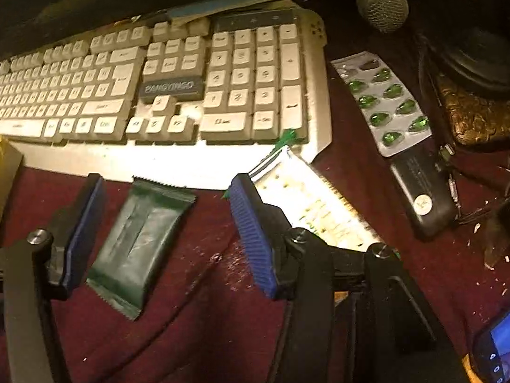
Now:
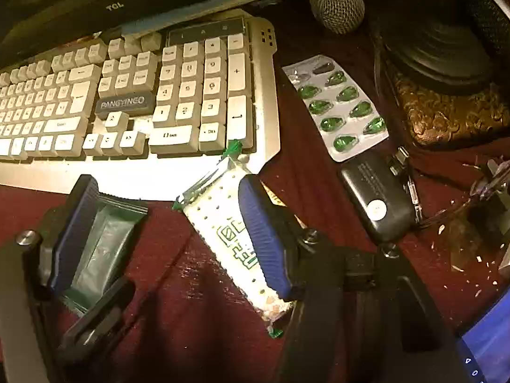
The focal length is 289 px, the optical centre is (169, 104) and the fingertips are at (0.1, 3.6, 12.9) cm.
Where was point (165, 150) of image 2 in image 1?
[216, 137]
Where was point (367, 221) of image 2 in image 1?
[413, 215]
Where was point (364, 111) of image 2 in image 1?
[408, 109]
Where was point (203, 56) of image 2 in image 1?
[255, 44]
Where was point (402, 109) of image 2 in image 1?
[444, 109]
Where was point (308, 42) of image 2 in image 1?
[354, 38]
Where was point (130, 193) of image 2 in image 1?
[176, 180]
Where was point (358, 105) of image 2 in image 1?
[403, 102]
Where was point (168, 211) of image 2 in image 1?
[217, 199]
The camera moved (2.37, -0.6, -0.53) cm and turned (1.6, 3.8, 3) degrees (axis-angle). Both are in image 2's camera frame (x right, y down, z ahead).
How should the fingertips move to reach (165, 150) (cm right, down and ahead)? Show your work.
In image 1: (216, 137)
Lens distortion: small
Corrected for the turn = (216, 137) rotated by (-1.6, -3.8, -3) degrees = (199, 143)
Shift in x = 199 - 165 = 34 px
Pixels from centre = 199 - 169 = 30 px
Depth = (focal length * move right - pixels from centre * move ahead) / shift = (289 * 2.37 - 30 * (-0.53)) / 34 = (684.93 - (-15.9)) / 34 = 700.83 / 34 = 20.6 cm
Right of the camera = (x - centre x) * depth / focal length = (165 - 169) * 20.6 / 289 = -0.3 cm
Down from the camera = (y - centre y) * depth / focal length = (150 - 104) * 20.6 / 289 = 3.3 cm
From the fingertips = (right, down, depth) - fingertips = (-0.3, 3.3, 20.6) - (0.1, 3.6, 12.9) = (-0.4, -0.3, 7.7) cm
Between the fingers? no
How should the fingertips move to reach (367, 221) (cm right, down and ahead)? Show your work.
In image 1: (413, 215)
Lens distortion: too large to triangulate
Depth ~ 12.0 cm
Right of the camera ~ 10.8 cm
Down from the camera ~ 6.4 cm
From the fingertips = (right, down, depth) - fingertips = (10.8, 6.4, 12.0) - (0.1, 3.6, 12.9) = (10.7, 2.8, -0.9) cm
Between the fingers? no
